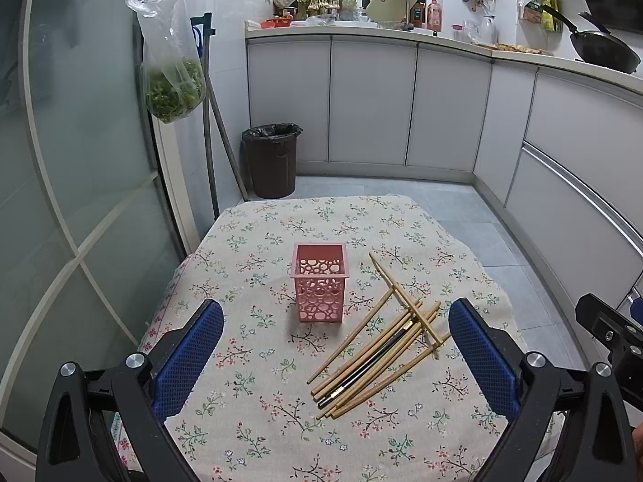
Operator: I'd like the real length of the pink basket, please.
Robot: 12.2 cm
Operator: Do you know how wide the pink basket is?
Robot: 6.8 cm
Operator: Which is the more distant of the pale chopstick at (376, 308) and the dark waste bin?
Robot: The dark waste bin
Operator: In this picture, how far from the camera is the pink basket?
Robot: 38.5 cm
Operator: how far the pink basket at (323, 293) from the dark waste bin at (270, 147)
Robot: 90.2 cm
